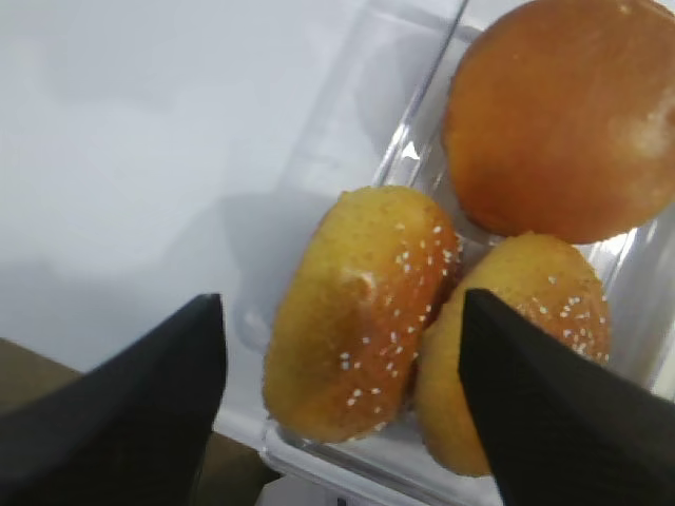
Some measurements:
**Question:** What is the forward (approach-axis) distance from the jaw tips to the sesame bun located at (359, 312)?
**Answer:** That'd be 3.0 centimetres.

